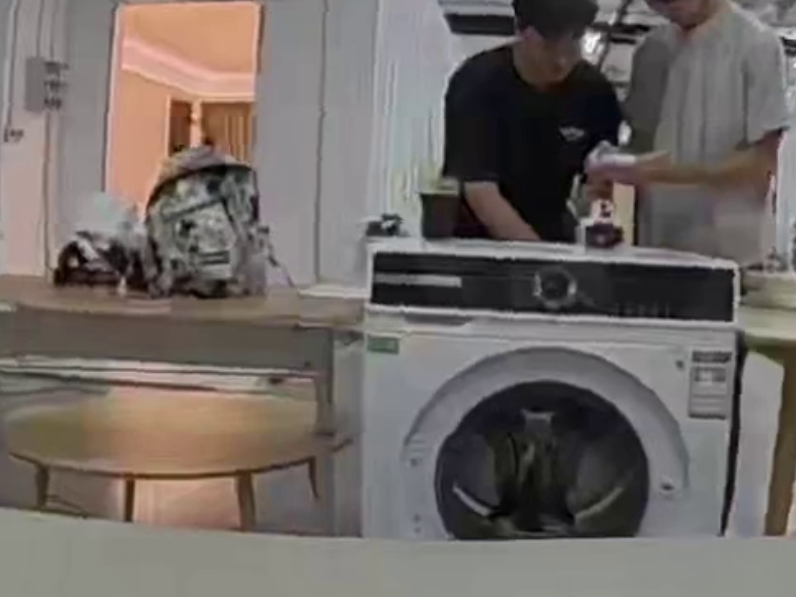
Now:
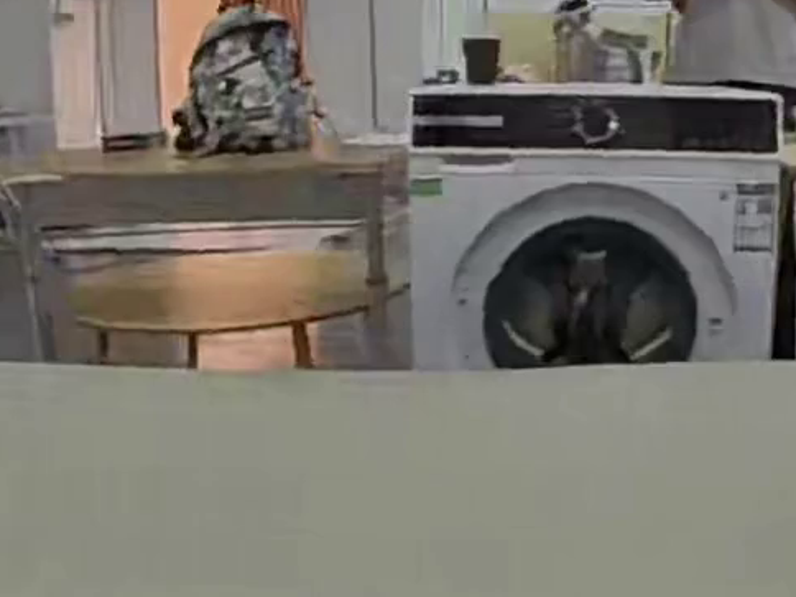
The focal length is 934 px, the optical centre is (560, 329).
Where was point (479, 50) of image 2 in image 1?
[435, 204]
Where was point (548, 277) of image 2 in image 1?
[496, 435]
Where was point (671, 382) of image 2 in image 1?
[635, 557]
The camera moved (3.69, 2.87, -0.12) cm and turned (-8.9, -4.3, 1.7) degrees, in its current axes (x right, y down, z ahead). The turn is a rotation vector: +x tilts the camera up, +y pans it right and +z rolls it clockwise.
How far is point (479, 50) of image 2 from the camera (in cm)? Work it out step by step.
In image 1: (435, 204)
Lens distortion: too large to triangulate
Depth: about 186.3 cm
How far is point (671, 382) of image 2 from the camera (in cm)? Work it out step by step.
In image 1: (635, 557)
Lens distortion: small
Without the rotation = (635, 557) rotated by (8.9, 4.3, -1.7) degrees = (708, 406)
Shift in x = 708 - 671 = 37 px
Pixels from centre = 708 - 560 = 148 px
Depth = (focal length * move right - pixels from centre * move ahead) / shift = (934 * 3.69 - 148 * (-0.12)) / 37 = (3446.46 - (-17.76)) / 37 = 3464.22 / 37 = 93.6 cm
